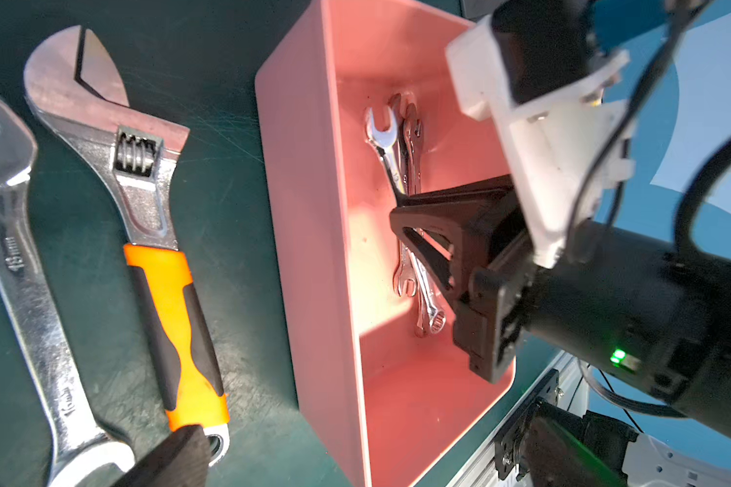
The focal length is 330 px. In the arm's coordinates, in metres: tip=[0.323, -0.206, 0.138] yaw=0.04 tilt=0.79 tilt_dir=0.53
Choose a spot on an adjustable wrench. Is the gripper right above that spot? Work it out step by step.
Adjustable wrench: pixel (128, 144)
Going straight down, the gripper lands at: (226, 302)
Offset right in the picture: about -0.040 m
Offset up in the picture: about 0.079 m
Picture right, in the arm's axes = (cos(yaw), sin(yaw)) = (cos(0.04), sin(0.04)) = (0.999, 0.040)
Picture up, in the arm's axes = (-sin(yaw), cos(yaw)) = (-0.040, 0.999)
Move = offset right * picture right + offset up * picture up = -0.040 * (0.999, 0.040) + 0.079 * (-0.040, 0.999) = (-0.043, 0.077) m
Target = tip + move = (0.323, -0.206) + (-0.043, 0.077) = (0.280, -0.129) m
Distance to move = sqrt((-0.043)^2 + 0.077^2) = 0.088 m
Lined up (within 0.02 m)? 0.088 >= 0.02, so no
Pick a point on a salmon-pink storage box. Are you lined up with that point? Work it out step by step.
Salmon-pink storage box: pixel (392, 396)
Going straight down, the gripper lands at: (226, 302)
Offset right in the picture: about 0.107 m
Offset up in the picture: about -0.087 m
Picture right, in the arm's axes = (cos(yaw), sin(yaw)) = (cos(0.04), sin(0.04)) = (0.999, 0.040)
Picture up, in the arm's axes = (-sin(yaw), cos(yaw)) = (-0.040, 0.999)
Move = offset right * picture right + offset up * picture up = 0.107 * (0.999, 0.040) + (-0.087) * (-0.040, 0.999) = (0.110, -0.083) m
Target = tip + move = (0.323, -0.206) + (0.110, -0.083) = (0.433, -0.289) m
Distance to move = sqrt(0.110^2 + (-0.083)^2) = 0.138 m
Lined up (within 0.02 m)? 0.138 >= 0.02, so no
